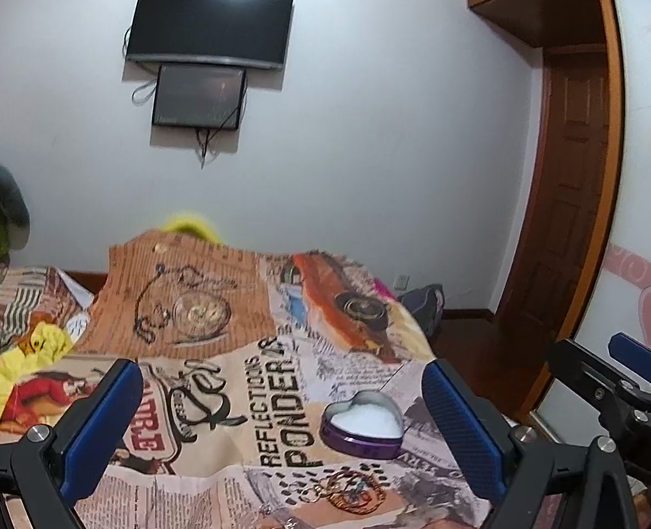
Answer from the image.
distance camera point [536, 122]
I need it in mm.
1787 millimeters.
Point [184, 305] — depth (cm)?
That's 67.1 centimeters.
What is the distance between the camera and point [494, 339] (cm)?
That's 200.4 centimeters.
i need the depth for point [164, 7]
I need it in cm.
101.4 centimeters from the camera.
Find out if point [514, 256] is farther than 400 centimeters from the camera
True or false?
False
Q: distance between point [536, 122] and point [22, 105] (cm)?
Roughly 300.0 centimeters in a straight line.
